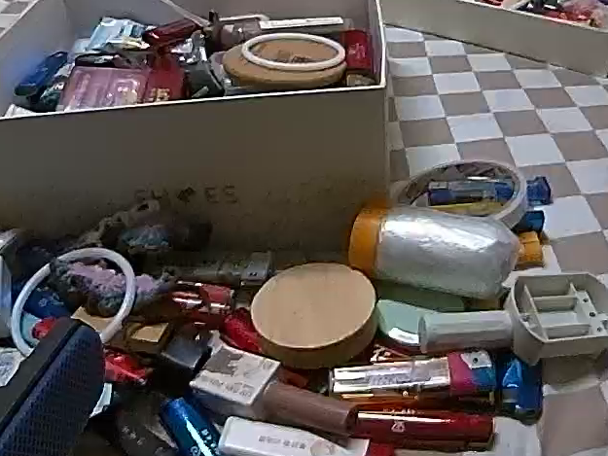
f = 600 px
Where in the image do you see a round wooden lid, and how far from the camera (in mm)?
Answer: <314, 315>, 300 millimetres
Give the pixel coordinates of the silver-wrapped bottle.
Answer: <439, 252>
